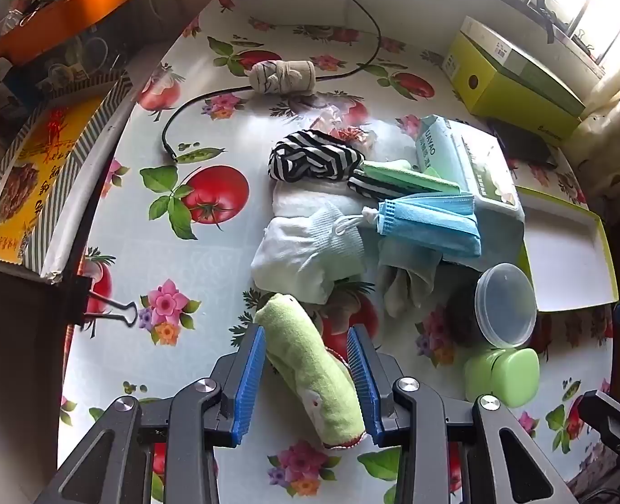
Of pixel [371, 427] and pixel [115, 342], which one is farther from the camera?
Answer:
pixel [115, 342]
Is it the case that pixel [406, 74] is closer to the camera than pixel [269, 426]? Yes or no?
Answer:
no
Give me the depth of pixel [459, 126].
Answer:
0.248 m
